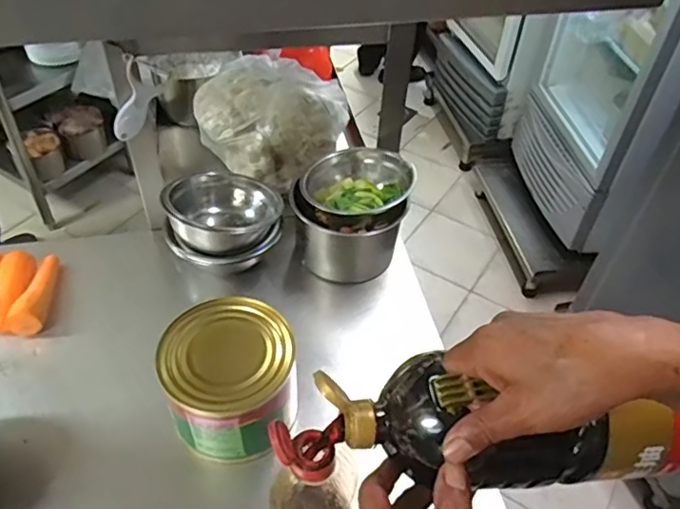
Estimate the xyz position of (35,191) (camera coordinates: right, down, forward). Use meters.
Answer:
(-1.056, -0.219, 2.024)

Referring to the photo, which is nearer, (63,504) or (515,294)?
(63,504)

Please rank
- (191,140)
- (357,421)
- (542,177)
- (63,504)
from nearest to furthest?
1. (357,421)
2. (63,504)
3. (191,140)
4. (542,177)

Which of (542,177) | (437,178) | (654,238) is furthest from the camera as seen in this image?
(437,178)

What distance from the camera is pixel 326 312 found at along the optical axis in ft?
2.886

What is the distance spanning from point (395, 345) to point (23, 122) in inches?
73.53

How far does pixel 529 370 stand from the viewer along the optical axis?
1.122ft

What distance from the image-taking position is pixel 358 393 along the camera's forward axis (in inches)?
30.41

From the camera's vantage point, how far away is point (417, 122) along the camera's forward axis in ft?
9.044

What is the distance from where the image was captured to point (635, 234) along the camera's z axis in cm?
147.4

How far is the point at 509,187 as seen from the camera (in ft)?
7.159

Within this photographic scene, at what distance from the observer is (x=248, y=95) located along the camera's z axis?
3.431ft

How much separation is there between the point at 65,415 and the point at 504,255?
67.06 inches

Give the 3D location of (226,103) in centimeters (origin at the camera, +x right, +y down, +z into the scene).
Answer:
(-20.3, -27.3, 104.7)

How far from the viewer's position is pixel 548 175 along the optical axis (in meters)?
1.975

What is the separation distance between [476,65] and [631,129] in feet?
2.992

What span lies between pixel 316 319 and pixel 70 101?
171.1cm

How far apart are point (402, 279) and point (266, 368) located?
318 mm

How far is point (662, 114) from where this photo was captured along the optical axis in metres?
1.302

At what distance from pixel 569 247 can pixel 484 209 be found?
1.675 ft

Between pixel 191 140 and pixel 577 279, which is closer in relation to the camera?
pixel 191 140

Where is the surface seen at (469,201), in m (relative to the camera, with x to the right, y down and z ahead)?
(0.532, -0.217, 2.400)
